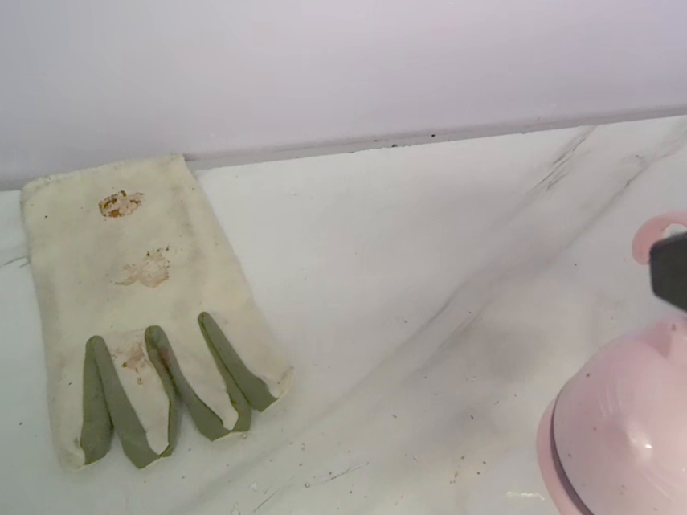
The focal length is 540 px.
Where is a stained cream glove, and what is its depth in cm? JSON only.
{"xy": [143, 306], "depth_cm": 37.8}
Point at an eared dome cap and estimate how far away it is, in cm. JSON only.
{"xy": [669, 441], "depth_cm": 16.3}
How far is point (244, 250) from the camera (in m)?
0.425
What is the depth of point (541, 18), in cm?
48.6
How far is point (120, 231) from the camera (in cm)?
41.6
